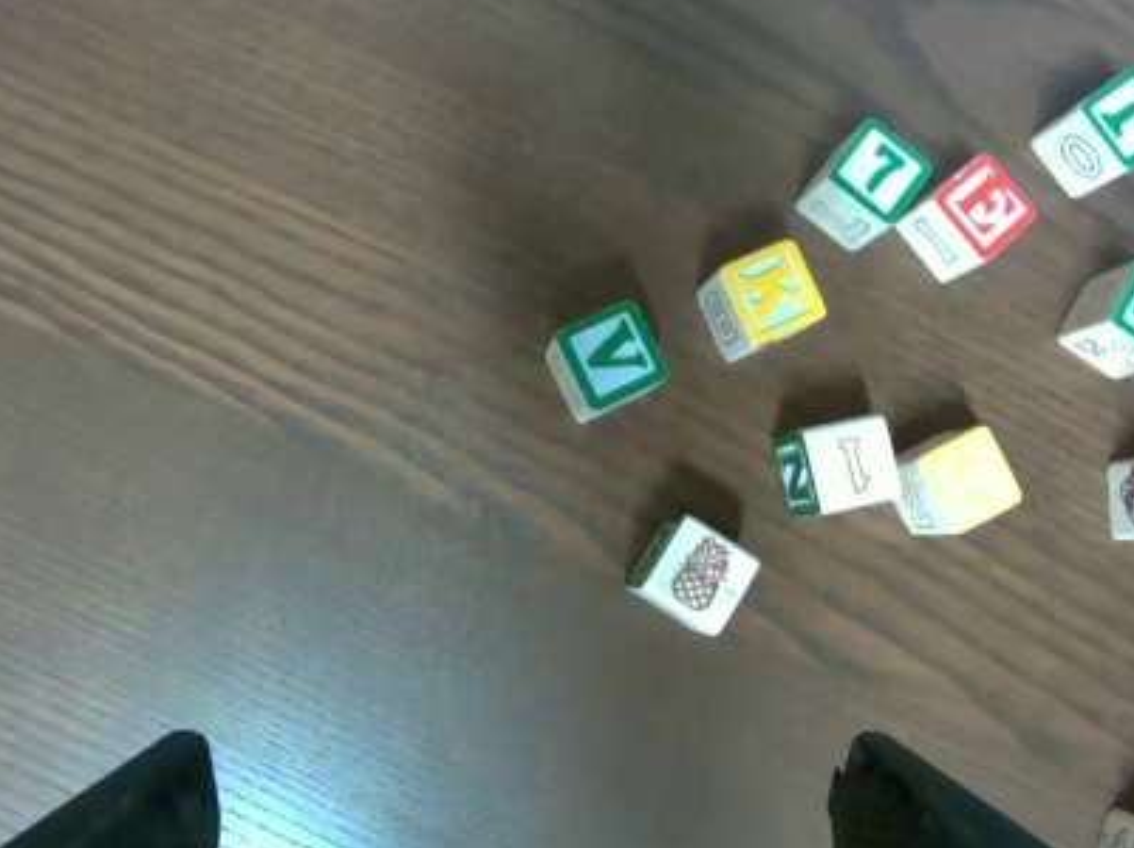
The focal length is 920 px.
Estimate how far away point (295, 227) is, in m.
0.33
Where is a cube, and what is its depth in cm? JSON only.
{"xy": [872, 176], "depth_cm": 32.4}
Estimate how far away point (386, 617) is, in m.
0.32
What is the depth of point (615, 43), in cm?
35.1
